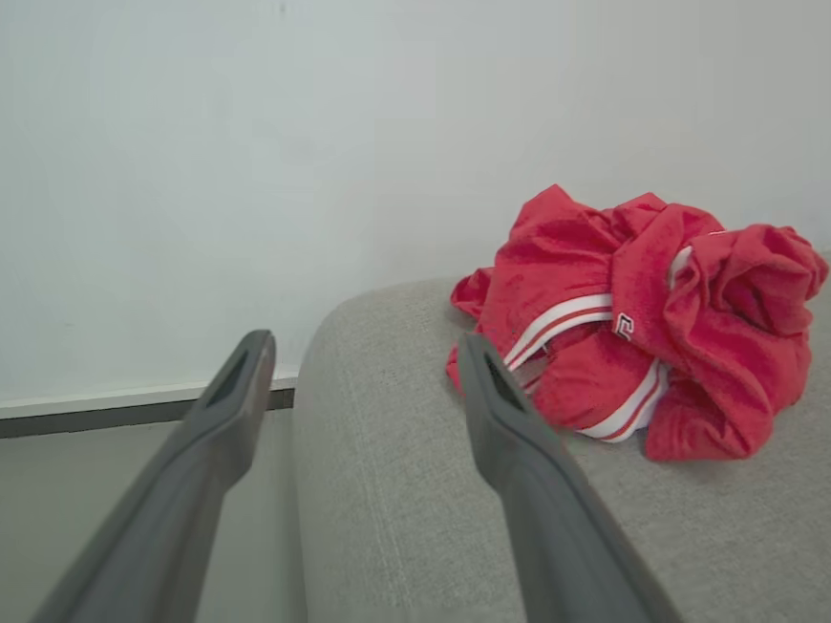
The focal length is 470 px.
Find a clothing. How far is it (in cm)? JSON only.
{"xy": [650, 337], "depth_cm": 24.5}
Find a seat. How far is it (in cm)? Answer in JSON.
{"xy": [431, 526], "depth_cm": 24.5}
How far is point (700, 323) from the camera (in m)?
0.237
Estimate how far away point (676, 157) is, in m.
0.728
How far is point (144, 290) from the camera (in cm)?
67.1
